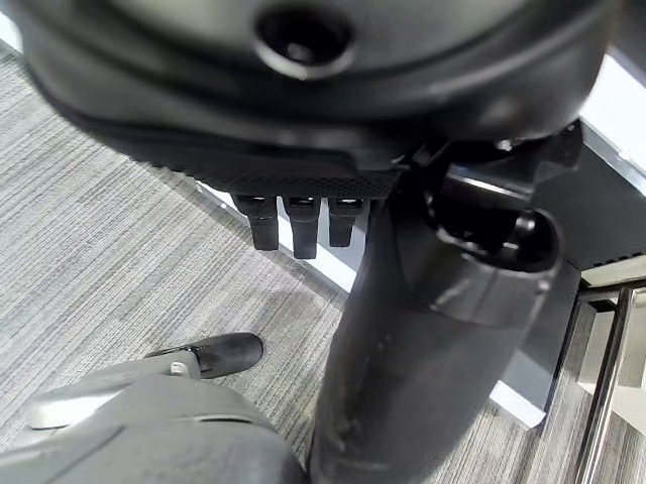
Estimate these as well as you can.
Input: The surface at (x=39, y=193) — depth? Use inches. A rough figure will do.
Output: 22
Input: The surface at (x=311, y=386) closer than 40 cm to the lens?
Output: no
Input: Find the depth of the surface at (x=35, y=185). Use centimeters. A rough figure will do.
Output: 56
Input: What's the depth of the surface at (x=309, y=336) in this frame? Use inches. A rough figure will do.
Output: 24
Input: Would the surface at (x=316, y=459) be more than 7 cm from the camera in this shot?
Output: yes
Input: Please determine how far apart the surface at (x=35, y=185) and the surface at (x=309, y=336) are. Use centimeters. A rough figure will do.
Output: 59
